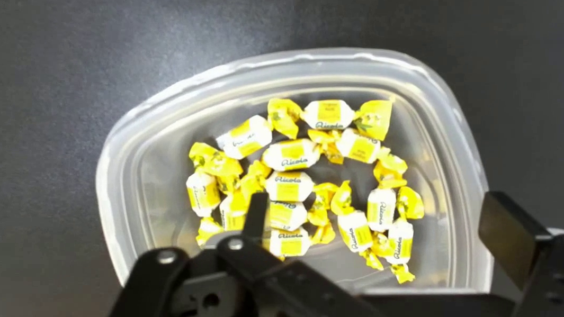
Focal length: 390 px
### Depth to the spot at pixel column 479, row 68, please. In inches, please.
7.4in from the camera.

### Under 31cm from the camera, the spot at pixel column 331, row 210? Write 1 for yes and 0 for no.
1

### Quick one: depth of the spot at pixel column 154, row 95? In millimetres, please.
That's 209mm.

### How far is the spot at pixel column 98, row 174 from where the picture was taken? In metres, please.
It's 0.222m away.

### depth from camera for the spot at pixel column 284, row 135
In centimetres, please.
The depth is 19.7cm.

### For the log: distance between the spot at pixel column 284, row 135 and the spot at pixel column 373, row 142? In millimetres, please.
About 44mm, straight-line.

